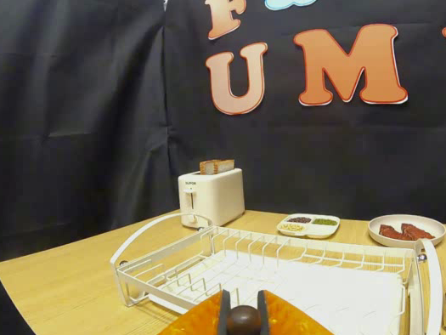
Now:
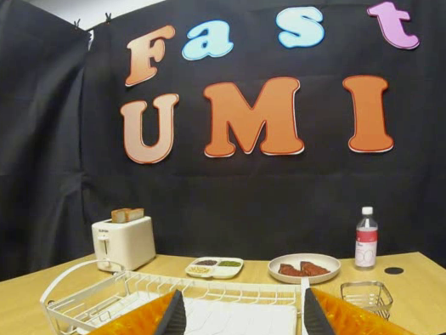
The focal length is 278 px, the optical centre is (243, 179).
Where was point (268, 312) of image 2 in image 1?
[374, 281]
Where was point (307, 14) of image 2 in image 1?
out of view
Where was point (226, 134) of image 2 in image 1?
[322, 82]
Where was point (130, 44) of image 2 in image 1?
[208, 0]
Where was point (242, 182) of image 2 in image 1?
[341, 132]
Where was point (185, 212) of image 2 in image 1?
[279, 163]
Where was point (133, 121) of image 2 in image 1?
[220, 72]
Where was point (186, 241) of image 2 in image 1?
[279, 194]
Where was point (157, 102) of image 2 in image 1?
[244, 52]
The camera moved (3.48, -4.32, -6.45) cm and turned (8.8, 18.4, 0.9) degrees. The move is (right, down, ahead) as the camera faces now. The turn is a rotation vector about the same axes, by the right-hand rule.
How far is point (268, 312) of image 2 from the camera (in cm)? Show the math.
In image 1: (374, 281)
Lens distortion: too large to triangulate
Depth ≈ 46.1 cm
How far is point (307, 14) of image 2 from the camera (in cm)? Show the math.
In image 1: out of view, so can't triangulate
Depth ≈ 88.2 cm
